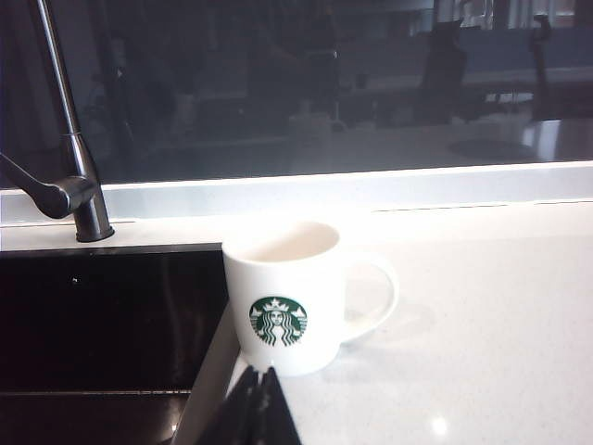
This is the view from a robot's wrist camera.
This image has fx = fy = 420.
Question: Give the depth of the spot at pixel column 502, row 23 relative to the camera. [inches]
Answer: 21.7 in

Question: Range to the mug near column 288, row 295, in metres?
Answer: 0.266 m

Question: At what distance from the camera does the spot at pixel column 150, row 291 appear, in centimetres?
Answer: 51.9 cm

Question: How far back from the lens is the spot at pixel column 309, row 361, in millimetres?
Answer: 291 mm

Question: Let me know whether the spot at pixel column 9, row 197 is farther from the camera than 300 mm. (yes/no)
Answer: yes

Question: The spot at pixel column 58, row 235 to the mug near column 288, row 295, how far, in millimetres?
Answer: 477 mm

